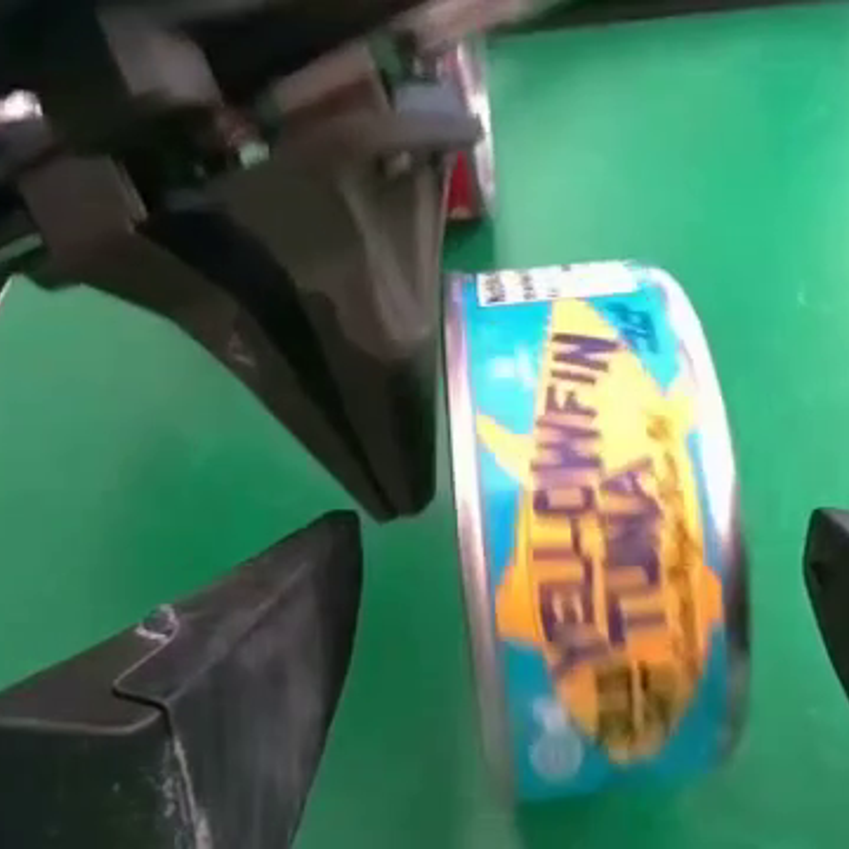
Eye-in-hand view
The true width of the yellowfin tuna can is 0.04 metres.
